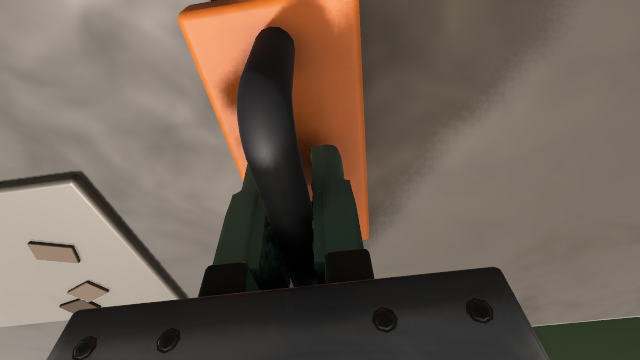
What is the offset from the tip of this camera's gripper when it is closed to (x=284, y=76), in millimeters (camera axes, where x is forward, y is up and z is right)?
(-53, 28, -1)

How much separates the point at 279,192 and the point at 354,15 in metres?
0.064

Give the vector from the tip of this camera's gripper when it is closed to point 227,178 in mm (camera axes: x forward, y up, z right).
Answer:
(49, 3, -46)

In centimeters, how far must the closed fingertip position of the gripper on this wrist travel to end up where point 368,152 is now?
5.6

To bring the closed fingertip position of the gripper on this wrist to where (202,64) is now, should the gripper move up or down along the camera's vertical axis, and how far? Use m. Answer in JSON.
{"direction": "up", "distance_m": 0.043}

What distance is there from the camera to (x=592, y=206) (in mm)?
209

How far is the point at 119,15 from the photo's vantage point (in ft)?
0.400

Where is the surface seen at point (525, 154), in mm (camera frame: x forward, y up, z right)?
(176, 15, 118)

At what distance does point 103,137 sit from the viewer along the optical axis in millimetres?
159

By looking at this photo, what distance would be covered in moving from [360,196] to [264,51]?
9.1 centimetres

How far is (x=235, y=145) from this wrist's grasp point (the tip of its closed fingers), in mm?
33

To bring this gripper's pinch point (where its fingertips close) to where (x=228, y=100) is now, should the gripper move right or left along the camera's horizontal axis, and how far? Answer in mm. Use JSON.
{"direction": "left", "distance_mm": 27}

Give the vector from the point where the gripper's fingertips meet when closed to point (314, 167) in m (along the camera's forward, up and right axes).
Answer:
(-0.023, 0.006, 0.006)

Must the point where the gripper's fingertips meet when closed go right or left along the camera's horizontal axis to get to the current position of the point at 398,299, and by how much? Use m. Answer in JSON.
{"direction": "right", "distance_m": 0.024}

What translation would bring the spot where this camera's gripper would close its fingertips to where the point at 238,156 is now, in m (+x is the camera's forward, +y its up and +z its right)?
(0.005, 0.012, -0.028)

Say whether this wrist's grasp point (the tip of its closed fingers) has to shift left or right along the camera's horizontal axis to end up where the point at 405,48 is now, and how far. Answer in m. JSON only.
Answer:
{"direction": "right", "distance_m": 0.046}

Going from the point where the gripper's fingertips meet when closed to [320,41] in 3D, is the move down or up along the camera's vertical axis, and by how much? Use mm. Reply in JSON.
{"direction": "up", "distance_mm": 49}

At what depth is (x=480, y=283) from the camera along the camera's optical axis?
62 mm

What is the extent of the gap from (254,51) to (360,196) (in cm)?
9.1

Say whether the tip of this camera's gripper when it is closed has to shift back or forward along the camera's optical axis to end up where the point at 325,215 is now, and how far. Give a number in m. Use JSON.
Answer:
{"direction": "back", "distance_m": 0.042}
